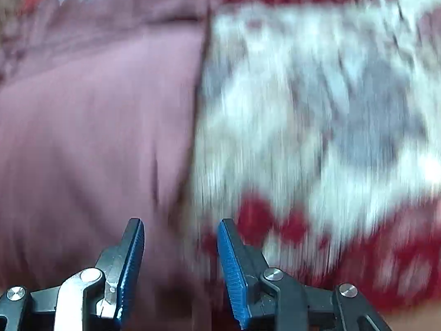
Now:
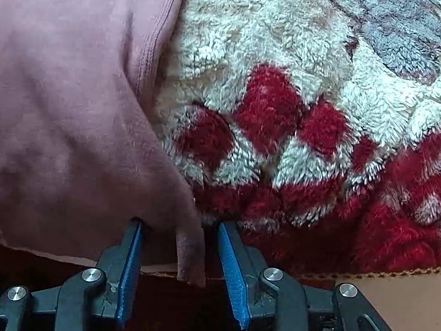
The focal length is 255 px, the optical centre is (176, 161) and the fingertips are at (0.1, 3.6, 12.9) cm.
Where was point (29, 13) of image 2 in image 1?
[67, 126]
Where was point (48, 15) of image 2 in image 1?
[84, 133]
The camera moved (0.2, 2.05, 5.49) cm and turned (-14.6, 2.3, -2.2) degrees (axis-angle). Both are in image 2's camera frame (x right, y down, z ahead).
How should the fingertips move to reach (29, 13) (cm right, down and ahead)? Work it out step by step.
Match in image 1: (67, 126)
Lens distortion: too large to triangulate
Estimated depth: about 14.2 cm
Right of the camera: about -10.9 cm
Down from the camera: about -11.0 cm
Offset = (right, down, depth) - fingertips = (-10.9, -11.0, 14.2) - (0.1, 3.6, 12.9) = (-11.0, -14.6, 1.3) cm
Would the fingertips close on that exact spot? no
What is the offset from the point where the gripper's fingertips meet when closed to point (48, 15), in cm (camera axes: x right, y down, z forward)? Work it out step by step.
Match in image 1: (84, 133)
Lens distortion: too large to triangulate
Estimated depth: about 13.5 cm
Right of the camera: about -8.6 cm
Down from the camera: about -9.8 cm
Offset = (right, down, depth) - fingertips = (-8.6, -9.8, 13.5) - (0.1, 3.6, 12.9) = (-8.7, -13.4, 0.6) cm
Would the fingertips close on that exact spot? no
